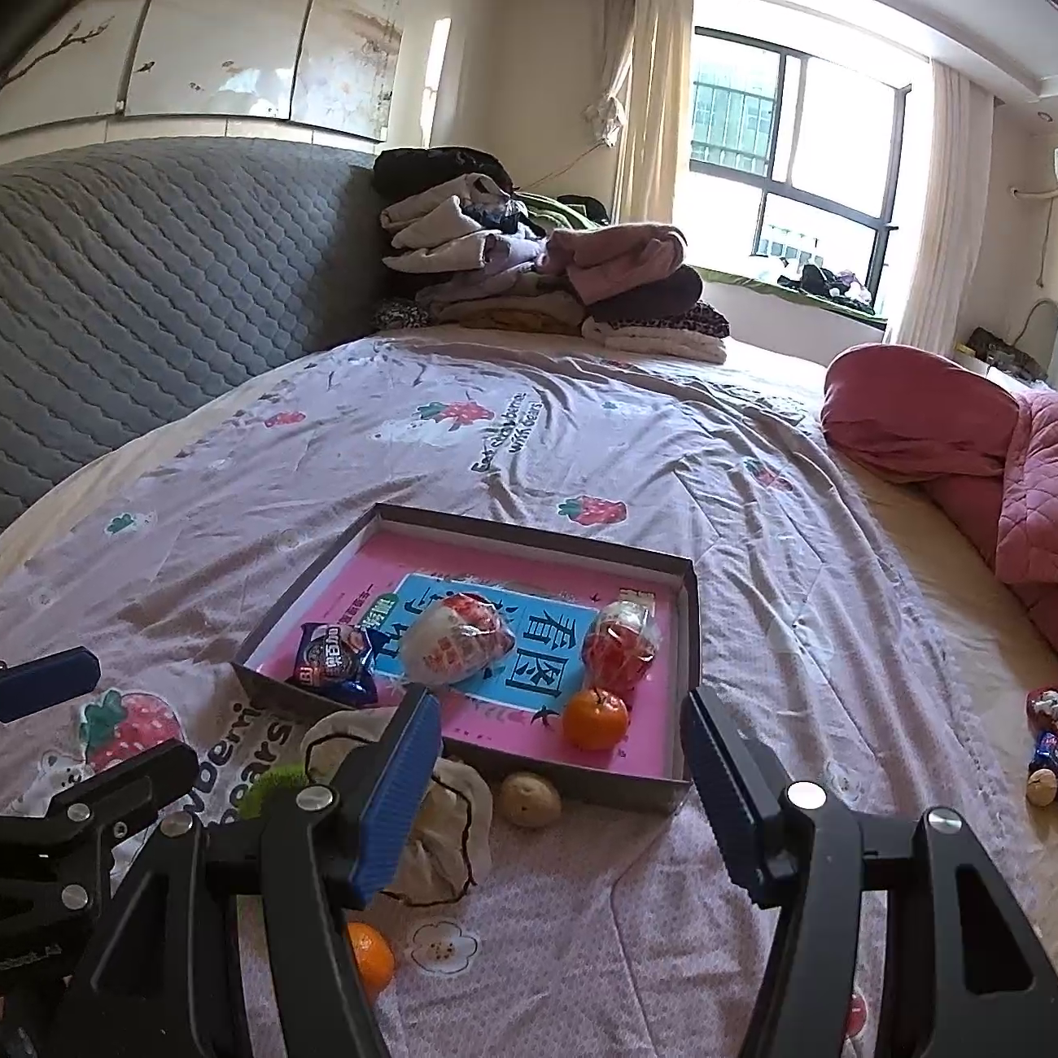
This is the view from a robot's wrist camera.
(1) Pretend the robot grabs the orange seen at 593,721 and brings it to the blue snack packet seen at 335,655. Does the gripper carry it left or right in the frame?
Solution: Left
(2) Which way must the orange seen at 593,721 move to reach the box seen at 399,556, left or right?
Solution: Left
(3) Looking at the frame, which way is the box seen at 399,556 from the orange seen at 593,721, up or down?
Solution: Up
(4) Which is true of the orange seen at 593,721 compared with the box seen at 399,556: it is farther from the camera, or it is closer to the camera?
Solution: Closer
